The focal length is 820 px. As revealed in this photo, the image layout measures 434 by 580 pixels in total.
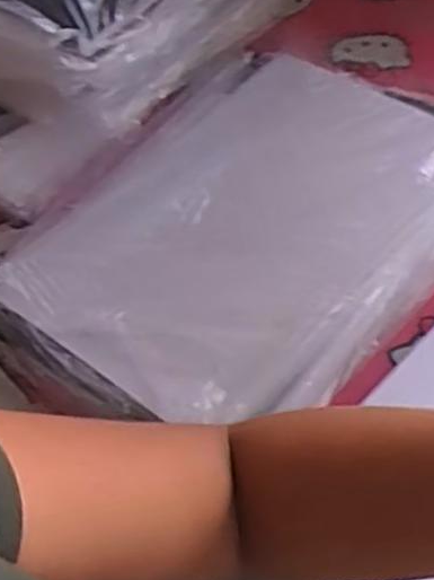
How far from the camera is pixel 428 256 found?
640mm

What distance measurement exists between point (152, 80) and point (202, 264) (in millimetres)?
205

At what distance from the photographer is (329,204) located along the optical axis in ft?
2.264

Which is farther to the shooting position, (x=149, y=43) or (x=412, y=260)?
(x=149, y=43)

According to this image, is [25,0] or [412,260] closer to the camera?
[412,260]

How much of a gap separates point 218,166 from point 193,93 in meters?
0.126

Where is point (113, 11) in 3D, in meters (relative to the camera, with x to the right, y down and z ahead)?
(-0.087, -0.238, 0.725)

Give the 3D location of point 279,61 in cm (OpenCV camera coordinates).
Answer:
(6.5, -23.4, 84.6)

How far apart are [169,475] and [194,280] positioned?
1.096 ft

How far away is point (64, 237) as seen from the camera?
70.5 centimetres

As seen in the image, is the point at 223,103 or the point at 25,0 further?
the point at 223,103

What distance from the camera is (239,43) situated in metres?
0.853

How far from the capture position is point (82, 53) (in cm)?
69.3

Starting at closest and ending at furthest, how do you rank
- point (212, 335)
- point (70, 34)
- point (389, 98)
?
1. point (212, 335)
2. point (70, 34)
3. point (389, 98)

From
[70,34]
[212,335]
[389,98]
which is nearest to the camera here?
[212,335]

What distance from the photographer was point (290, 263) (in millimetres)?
650

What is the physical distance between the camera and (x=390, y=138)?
740 millimetres

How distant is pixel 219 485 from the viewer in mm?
346

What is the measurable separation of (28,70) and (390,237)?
0.331 metres

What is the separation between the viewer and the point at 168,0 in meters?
0.754

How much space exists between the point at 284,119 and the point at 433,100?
0.466 ft

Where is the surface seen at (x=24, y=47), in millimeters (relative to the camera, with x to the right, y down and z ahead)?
(-156, -198, 701)

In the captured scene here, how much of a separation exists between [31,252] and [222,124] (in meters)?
0.221
